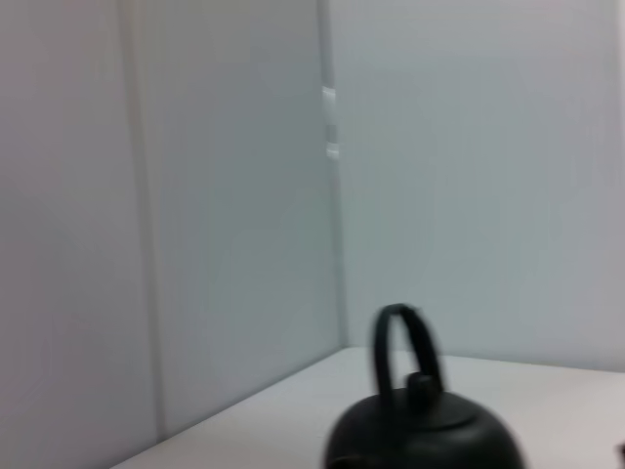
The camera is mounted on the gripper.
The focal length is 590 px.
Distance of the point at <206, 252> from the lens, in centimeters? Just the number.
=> 64.8
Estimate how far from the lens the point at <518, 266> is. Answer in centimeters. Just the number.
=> 78.6
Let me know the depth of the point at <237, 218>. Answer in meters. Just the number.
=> 0.697
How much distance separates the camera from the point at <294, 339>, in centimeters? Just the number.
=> 79.5
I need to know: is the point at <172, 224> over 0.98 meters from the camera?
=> no
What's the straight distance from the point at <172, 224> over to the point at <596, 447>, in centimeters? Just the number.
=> 44.5
